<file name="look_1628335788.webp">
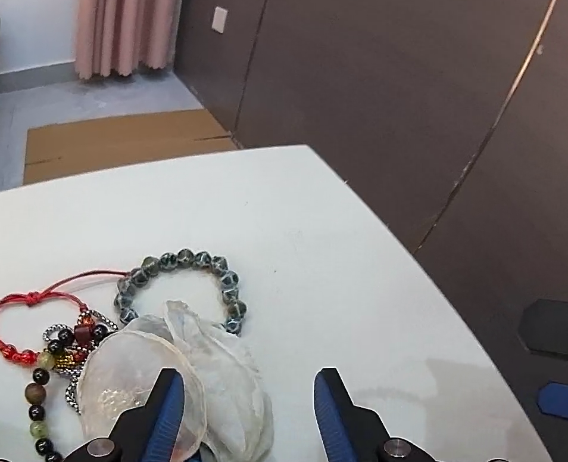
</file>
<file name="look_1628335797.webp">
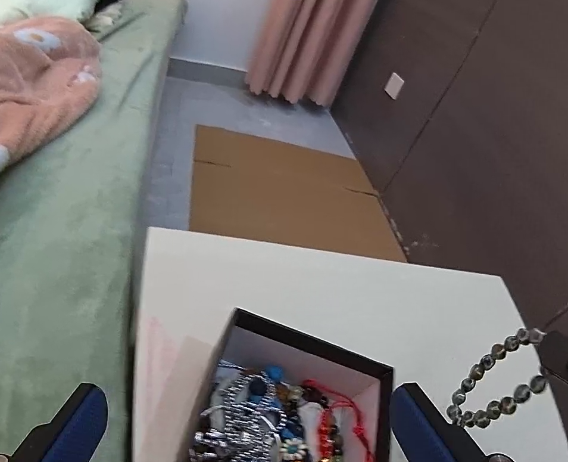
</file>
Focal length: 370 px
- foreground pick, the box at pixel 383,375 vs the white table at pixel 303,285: The box.
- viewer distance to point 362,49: 60.6 inches.
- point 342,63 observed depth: 60.3 inches.
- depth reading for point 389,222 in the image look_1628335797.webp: 49.6 inches.
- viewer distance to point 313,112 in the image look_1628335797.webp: 68.4 inches.
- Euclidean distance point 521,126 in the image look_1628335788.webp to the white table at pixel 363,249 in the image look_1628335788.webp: 16.1 inches.
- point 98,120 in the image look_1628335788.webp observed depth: 44.4 inches.
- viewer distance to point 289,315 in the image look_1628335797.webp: 10.9 inches.
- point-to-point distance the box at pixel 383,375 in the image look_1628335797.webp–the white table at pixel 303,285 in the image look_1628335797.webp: 4.6 inches.
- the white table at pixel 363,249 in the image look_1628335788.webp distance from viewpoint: 9.8 inches.
